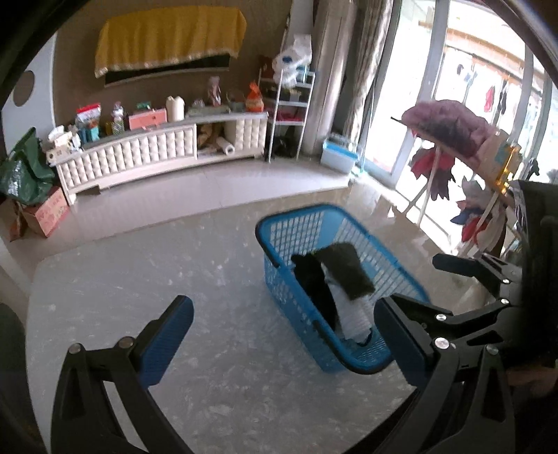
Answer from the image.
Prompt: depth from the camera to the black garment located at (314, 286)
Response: about 31.6 centimetres

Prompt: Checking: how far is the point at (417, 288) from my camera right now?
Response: about 24.9 centimetres

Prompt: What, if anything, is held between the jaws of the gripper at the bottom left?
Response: Nothing is held between the jaws of that gripper.

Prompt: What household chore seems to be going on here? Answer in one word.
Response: Laundry

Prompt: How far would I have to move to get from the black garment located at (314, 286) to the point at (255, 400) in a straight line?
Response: about 19.3 centimetres

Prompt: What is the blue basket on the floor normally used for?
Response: It is normally used for holding laundry.

